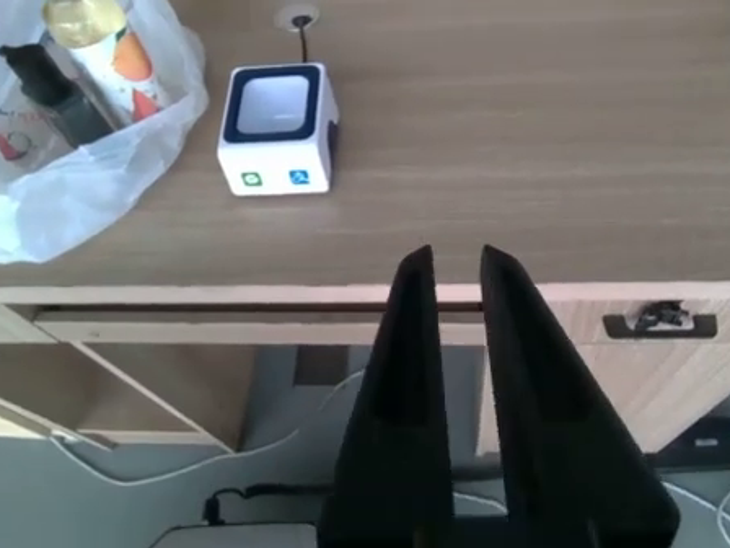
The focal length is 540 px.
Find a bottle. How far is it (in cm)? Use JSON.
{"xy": [88, 26], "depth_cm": 46.3}
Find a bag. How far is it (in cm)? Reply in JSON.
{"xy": [18, 196], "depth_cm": 43.7}
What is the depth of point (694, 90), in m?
0.564
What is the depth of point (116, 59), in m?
0.490
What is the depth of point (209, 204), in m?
0.513
